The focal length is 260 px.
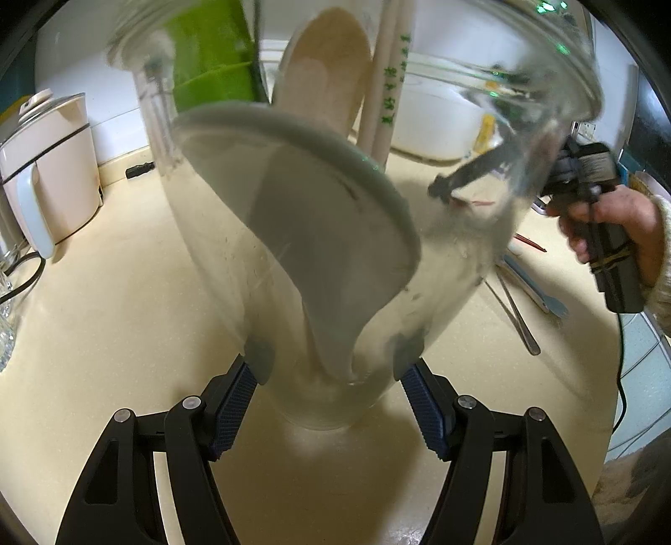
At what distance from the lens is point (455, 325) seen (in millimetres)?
166

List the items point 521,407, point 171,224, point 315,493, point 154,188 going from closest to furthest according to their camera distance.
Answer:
point 315,493
point 521,407
point 171,224
point 154,188

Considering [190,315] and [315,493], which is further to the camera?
[190,315]

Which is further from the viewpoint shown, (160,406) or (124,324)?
(124,324)

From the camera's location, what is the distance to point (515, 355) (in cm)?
14.9

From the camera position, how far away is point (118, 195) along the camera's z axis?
0.287 metres

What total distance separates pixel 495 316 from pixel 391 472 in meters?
0.143

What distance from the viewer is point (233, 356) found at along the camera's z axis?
0.143 meters

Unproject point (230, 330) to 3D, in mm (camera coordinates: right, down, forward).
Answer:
(-62, 29, 152)

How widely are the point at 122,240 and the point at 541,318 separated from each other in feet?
1.409

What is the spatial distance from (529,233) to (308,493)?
15.71 inches

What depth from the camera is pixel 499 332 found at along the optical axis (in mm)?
163

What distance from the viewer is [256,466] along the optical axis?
100mm

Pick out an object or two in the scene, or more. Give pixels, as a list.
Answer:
- pink appliance (46, 168)
- wooden spoon (323, 71)
- grey spatula (327, 235)
- clear glass jar (235, 260)
- green utensil (209, 55)

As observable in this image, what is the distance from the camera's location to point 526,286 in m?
0.202

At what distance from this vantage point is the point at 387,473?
0.100 m

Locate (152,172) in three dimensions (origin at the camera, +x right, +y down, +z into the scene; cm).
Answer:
(-30.7, -19.5, 34.0)

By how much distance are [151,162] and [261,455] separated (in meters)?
0.476
